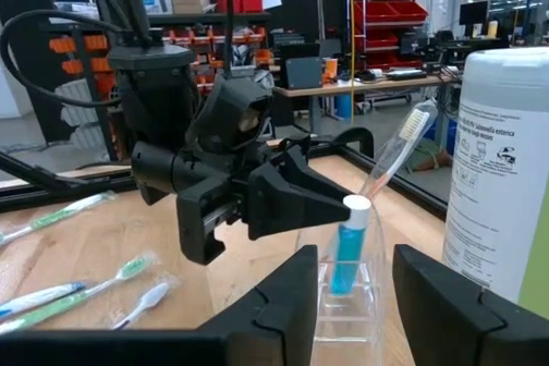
[request] Which of the two, the small blue bottle located at (350, 249) or the wrapped toothbrush located at (399, 147), is farther from the gripper's fingertips right now? Answer in JSON.
[reply] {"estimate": "wrapped toothbrush"}
[request] Up or down: where is the toothbrushing station located at (345, 326) in the image relative to the small blue bottle located at (350, 249)? Answer in JSON.
[reply] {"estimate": "down"}
